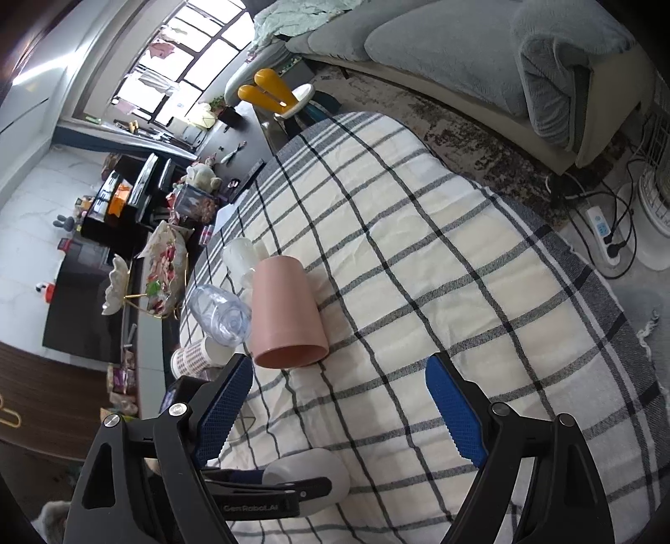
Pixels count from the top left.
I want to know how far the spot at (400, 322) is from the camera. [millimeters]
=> 221 mm
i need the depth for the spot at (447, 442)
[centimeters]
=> 16.7 cm
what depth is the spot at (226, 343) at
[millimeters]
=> 328 mm
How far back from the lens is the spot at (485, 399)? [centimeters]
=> 7.5 cm
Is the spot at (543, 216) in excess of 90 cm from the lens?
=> no
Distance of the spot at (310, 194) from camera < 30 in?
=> yes
